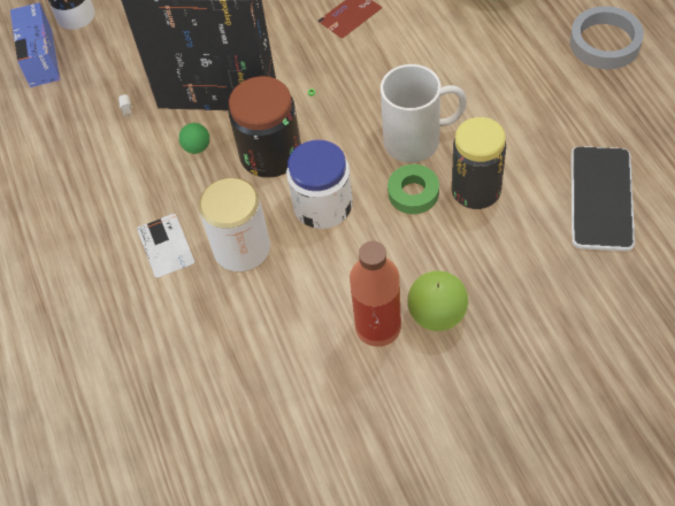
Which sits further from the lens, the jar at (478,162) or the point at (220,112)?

point at (220,112)

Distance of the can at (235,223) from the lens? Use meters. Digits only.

1.20

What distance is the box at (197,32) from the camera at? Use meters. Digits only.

1.31

